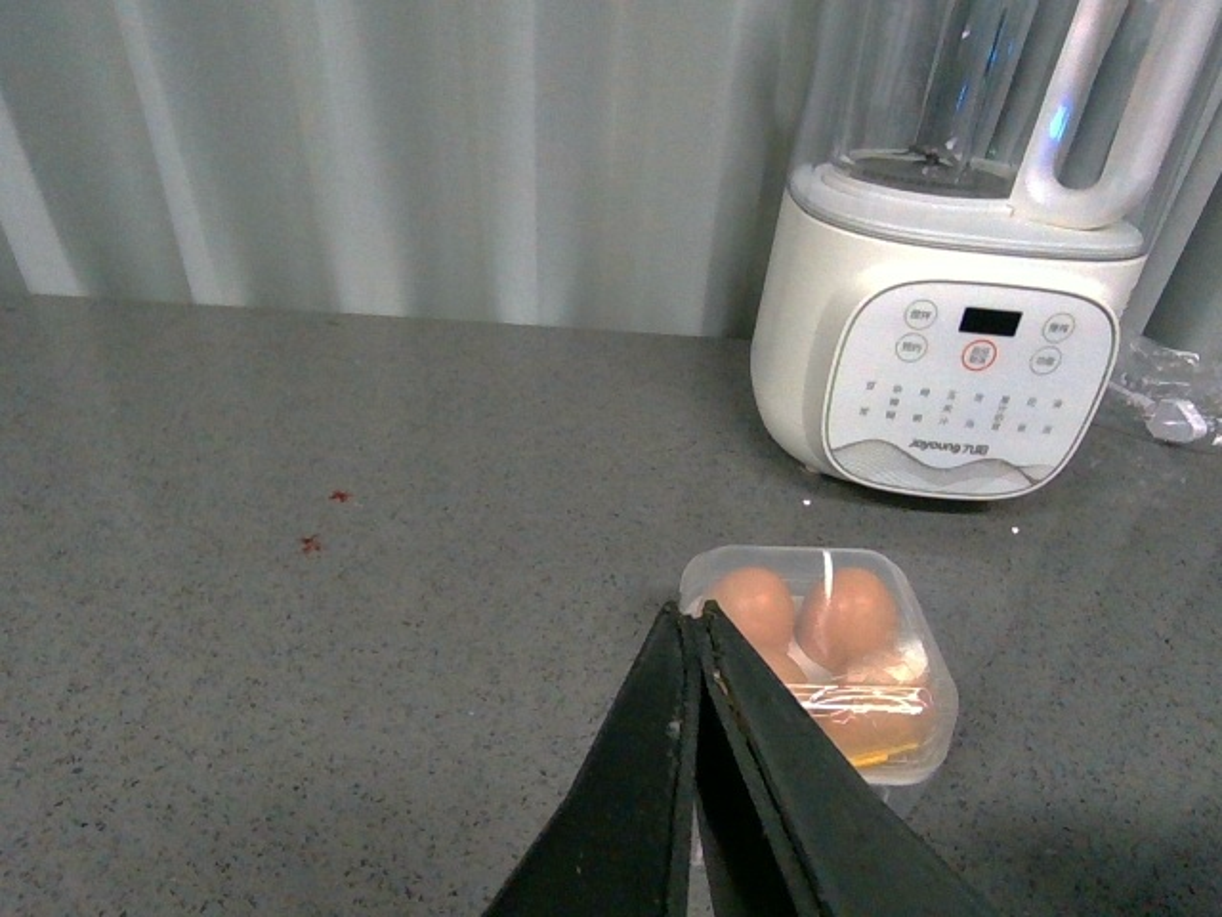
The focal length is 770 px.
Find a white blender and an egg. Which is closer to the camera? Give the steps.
White blender: pixel (919, 323), depth ≈ 40.8 cm
Egg: pixel (846, 625), depth ≈ 31.0 cm
Comparison: 31.0 < 40.8
Answer: egg
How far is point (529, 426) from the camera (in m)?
0.550
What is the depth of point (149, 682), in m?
0.330
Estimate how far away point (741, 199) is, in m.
0.636
